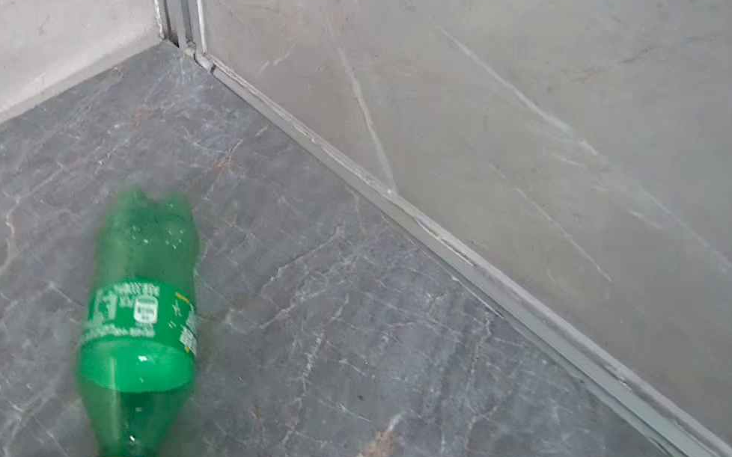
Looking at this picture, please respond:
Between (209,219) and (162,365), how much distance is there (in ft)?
0.439

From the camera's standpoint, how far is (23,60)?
0.385 metres

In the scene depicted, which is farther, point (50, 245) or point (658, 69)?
point (50, 245)

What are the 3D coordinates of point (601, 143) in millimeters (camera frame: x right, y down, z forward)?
(109, -40, 307)

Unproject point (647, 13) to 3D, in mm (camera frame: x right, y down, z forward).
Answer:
(110, -85, 263)

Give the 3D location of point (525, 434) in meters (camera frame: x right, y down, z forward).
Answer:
(0.071, 0.095, 0.287)

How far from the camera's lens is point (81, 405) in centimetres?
24.6

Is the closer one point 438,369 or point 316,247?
point 438,369

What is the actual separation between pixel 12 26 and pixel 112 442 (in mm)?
357

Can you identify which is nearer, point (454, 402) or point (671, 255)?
point (454, 402)

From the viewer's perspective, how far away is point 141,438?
0.688 feet

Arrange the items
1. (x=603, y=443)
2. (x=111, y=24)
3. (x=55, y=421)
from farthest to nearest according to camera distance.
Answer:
(x=111, y=24) > (x=603, y=443) > (x=55, y=421)

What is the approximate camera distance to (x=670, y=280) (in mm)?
325

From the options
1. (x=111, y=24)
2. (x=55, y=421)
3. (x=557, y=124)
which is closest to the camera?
(x=55, y=421)

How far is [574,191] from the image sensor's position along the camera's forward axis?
33.2 centimetres

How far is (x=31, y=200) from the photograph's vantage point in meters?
0.321

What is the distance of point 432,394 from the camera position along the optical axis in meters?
0.291

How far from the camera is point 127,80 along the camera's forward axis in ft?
1.346

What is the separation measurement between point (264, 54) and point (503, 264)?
0.254 m

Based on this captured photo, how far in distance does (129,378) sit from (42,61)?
34.0cm

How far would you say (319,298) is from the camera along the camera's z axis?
1.027ft

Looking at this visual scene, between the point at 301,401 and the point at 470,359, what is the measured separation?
0.309 ft

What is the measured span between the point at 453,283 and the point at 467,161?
0.268 feet
